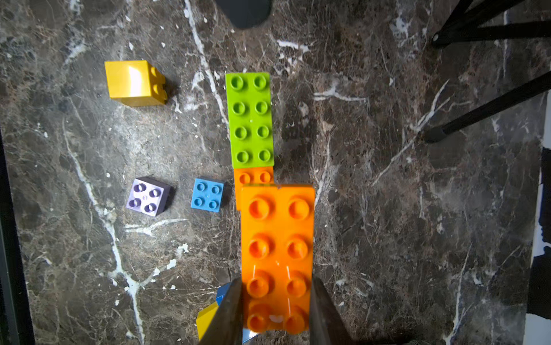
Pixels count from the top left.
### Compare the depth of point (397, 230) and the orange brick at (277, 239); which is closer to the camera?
the orange brick at (277, 239)

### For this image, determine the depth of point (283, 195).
roughly 81 millimeters

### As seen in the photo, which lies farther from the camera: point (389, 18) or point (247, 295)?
point (389, 18)

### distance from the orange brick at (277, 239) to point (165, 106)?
roughly 213 millimeters

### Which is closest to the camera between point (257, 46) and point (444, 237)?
point (257, 46)

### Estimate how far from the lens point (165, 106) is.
roughly 223 millimeters

